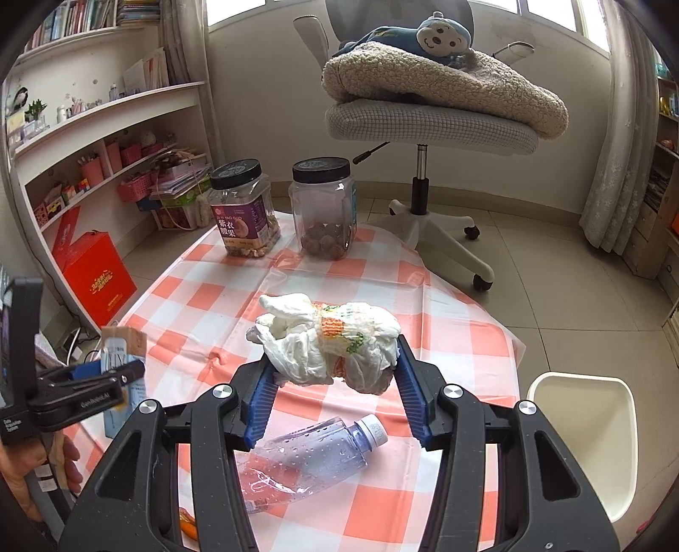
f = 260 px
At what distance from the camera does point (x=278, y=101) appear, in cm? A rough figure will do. 102
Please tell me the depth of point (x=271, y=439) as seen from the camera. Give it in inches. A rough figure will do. 9
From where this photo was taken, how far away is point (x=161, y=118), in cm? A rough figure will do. 102
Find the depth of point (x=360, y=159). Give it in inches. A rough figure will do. 27
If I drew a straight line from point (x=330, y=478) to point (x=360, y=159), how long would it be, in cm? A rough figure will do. 72
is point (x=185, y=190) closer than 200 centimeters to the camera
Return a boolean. True
